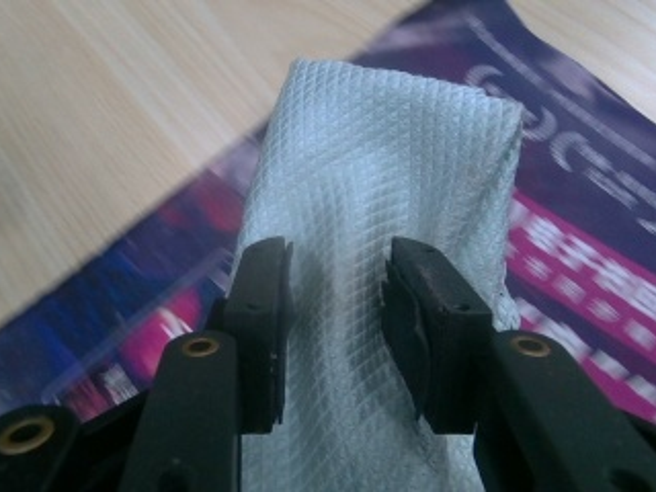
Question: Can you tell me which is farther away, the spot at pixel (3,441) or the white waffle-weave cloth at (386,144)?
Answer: The white waffle-weave cloth at (386,144).

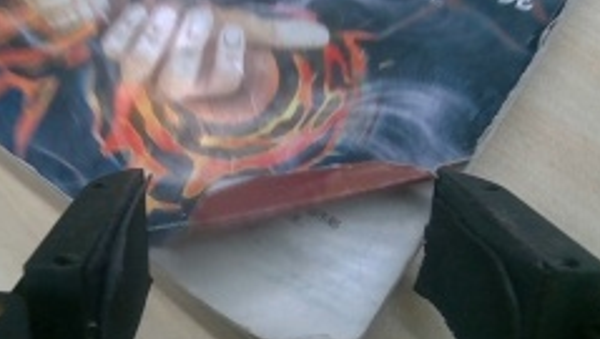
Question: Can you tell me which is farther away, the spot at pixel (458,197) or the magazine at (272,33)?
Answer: The magazine at (272,33).

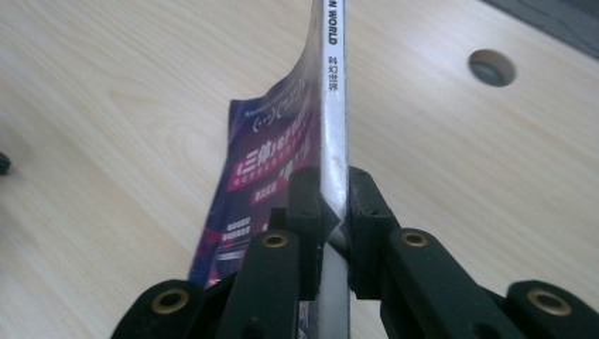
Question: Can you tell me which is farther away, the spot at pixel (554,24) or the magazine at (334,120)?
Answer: The spot at pixel (554,24).

